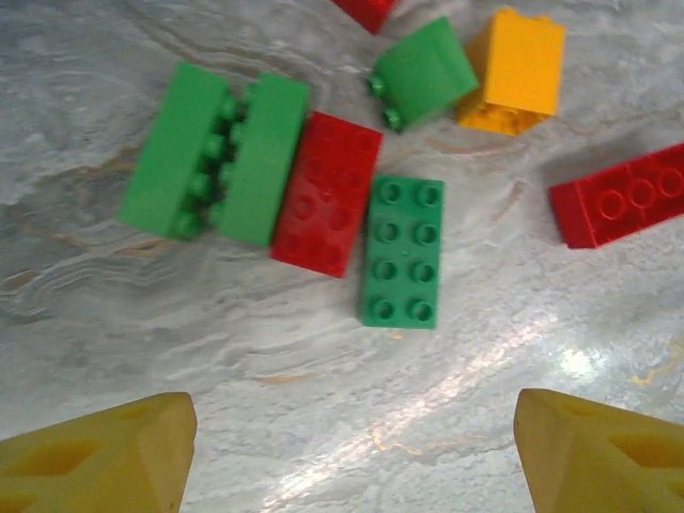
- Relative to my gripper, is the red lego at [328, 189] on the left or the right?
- left
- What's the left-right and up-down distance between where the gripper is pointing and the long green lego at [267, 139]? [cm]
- left: 3.2 cm; up: 4.4 cm
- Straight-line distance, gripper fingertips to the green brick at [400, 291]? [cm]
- about 8.7 cm
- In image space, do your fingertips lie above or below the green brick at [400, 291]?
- below
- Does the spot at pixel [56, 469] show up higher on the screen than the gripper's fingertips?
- no
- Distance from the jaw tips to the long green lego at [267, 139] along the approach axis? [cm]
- about 9.2 cm
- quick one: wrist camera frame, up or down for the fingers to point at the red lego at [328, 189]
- up
